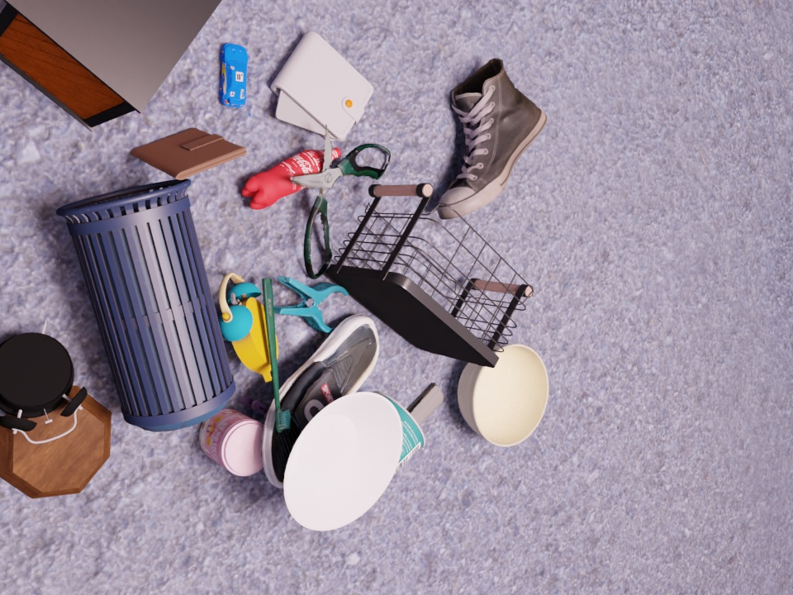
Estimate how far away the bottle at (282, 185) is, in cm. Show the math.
Edges: (241, 194), (323, 152)
True size across the line of sight: about 11.4 cm
Size in pixels = sqrt((323 - 241)^2 + (194 - 152)^2) = 92 px
Focal length: about 760 px
Distance from the camera = focal length * true size / size in pixels = 760 * 11.4 / 92 = 94.2 cm
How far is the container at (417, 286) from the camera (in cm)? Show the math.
Edges: (359, 216), (509, 336)
True size across the line of sight: about 24.9 cm
Size in pixels = sqrt((509 - 359)^2 + (336 - 216)^2) = 192 px
Distance from the camera = focal length * true size / size in pixels = 760 * 24.9 / 192 = 98.6 cm
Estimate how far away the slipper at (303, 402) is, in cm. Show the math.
Edges: (374, 322), (263, 465)
True size across the line of sight: about 22.5 cm
Size in pixels = sqrt((374 - 263)^2 + (465 - 322)^2) = 181 px
Distance from the camera = focal length * true size / size in pixels = 760 * 22.5 / 181 = 94.5 cm
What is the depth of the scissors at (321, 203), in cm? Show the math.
Edges: (384, 146), (307, 276)
True size across the line of sight: about 19.3 cm
Size in pixels = sqrt((384 - 307)^2 + (276 - 146)^2) = 151 px
Distance from the camera = focal length * true size / size in pixels = 760 * 19.3 / 151 = 97.1 cm
